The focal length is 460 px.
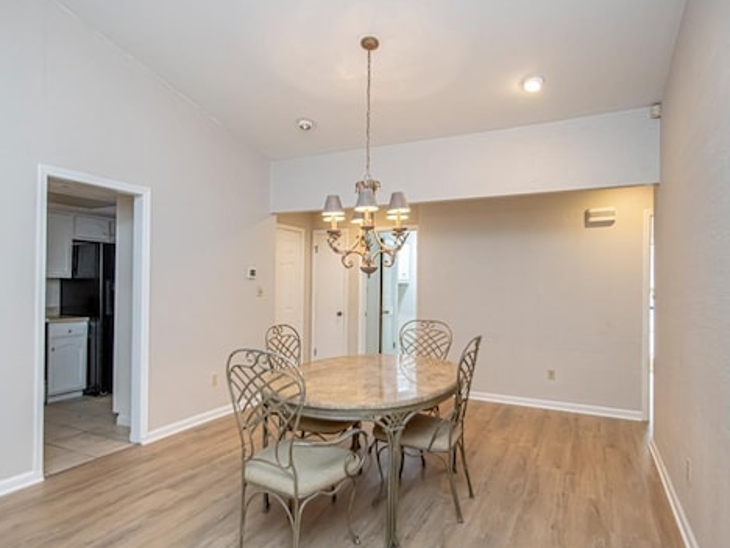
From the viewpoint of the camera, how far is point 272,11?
3.04 meters

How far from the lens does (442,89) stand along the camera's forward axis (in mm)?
3747

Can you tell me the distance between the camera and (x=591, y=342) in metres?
4.95

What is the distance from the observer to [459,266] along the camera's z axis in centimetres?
555

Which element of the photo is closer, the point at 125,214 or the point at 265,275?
the point at 125,214

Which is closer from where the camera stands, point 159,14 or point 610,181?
point 159,14

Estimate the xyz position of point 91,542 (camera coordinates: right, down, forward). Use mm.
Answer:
(-1414, 1384, 2269)

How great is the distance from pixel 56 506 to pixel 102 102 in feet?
9.15

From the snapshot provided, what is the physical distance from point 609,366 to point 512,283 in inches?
49.0

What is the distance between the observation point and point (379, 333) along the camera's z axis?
22.3ft

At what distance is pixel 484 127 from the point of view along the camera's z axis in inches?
166

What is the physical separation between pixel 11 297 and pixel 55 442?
1521 mm

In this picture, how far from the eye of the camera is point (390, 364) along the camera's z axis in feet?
11.0

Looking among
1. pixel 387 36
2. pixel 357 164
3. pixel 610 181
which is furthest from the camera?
pixel 357 164

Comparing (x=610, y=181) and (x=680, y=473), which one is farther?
(x=610, y=181)

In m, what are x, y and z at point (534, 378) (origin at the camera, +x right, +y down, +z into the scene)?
(1.83, 1.14, 5.19)

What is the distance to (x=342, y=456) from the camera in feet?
7.74

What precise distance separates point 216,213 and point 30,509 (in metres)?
2.80

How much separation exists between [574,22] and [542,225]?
8.15 feet

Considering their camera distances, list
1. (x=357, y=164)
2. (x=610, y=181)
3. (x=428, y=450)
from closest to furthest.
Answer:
(x=428, y=450)
(x=610, y=181)
(x=357, y=164)

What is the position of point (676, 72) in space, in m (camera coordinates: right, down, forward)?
(1.94, -1.27, 3.07)

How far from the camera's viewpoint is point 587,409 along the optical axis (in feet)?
16.2

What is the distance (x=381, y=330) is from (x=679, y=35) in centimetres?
478
